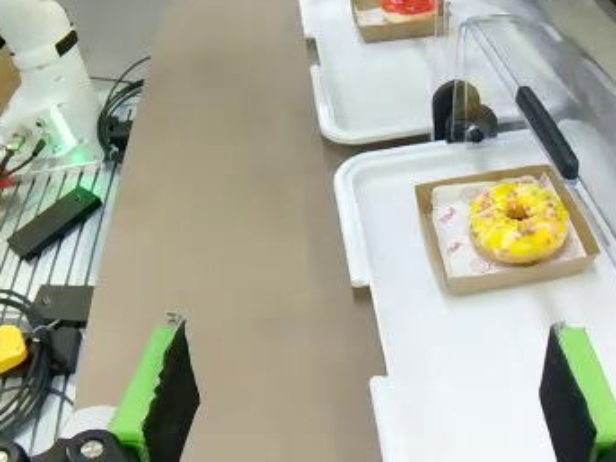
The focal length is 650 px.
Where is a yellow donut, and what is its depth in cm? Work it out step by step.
Position in the image: (519, 222)
Endpoints: (469, 222), (568, 222)
Span in pixels = 568 - 469 = 99 px
True span ≈ 9.2 cm
Distance from the camera = focal length * true span / span in pixels = 650 * 9.2 / 99 = 60.4 cm
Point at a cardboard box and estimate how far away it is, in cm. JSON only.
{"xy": [546, 270], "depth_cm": 54.7}
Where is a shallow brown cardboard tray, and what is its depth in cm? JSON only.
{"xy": [367, 0], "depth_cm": 102.8}
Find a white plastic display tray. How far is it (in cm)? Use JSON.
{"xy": [370, 87], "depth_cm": 84.0}
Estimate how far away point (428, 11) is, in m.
0.948
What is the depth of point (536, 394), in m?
0.466
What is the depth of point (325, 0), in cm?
105.8
